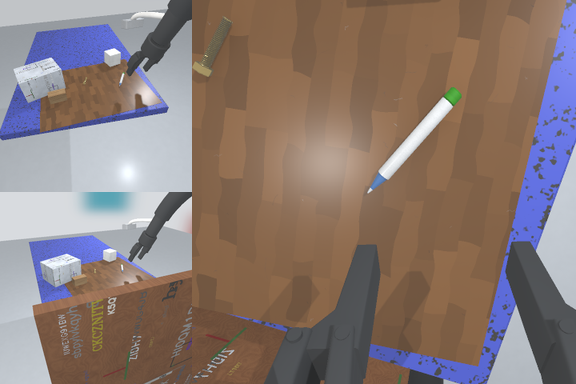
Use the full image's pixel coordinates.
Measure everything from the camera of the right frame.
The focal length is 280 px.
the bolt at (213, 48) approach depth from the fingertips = 11.1 cm
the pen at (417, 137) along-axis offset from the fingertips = 7.5 cm
